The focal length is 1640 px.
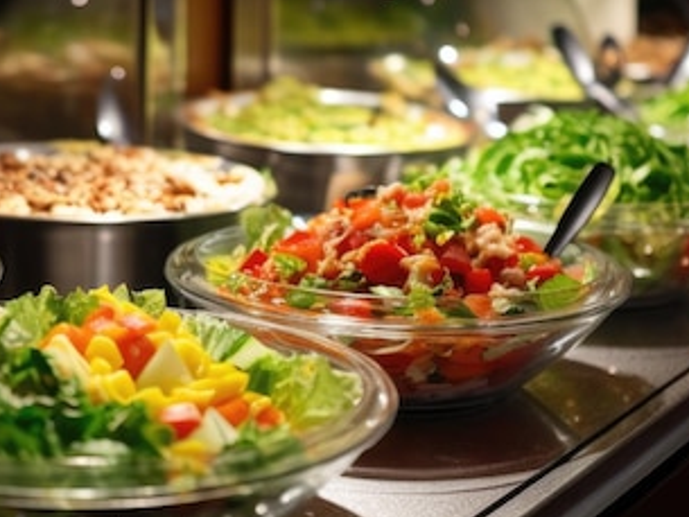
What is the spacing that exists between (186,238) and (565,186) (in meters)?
0.52

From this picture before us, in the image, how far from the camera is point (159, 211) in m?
1.96

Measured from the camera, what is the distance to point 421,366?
163 cm

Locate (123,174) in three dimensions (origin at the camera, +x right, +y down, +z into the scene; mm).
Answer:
(-288, -108, 2120)

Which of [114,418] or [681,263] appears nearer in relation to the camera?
[114,418]

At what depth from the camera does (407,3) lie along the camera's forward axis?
3.04 metres

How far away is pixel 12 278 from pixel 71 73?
0.81 m

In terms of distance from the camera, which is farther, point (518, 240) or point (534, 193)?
point (534, 193)

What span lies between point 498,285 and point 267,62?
4.76ft

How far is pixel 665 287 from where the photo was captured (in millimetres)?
2177

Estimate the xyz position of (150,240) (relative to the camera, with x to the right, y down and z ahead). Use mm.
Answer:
(-226, -21, 1906)

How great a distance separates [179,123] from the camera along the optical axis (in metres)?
2.70

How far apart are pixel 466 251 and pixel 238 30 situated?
1.40m

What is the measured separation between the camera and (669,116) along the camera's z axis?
2.81 metres

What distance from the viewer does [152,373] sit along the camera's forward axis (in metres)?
1.32

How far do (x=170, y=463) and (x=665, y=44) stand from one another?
9.52 feet

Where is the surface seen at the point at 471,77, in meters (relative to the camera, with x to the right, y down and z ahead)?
(0.23, -0.33, 3.02)

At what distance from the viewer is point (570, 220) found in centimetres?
189

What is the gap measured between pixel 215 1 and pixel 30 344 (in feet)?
5.73

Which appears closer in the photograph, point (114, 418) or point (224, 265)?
point (114, 418)

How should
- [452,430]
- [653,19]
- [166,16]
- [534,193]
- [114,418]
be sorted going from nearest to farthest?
[114,418], [452,430], [534,193], [166,16], [653,19]

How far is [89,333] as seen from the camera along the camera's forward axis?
137 cm

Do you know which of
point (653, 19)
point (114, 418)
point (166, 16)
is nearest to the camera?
point (114, 418)
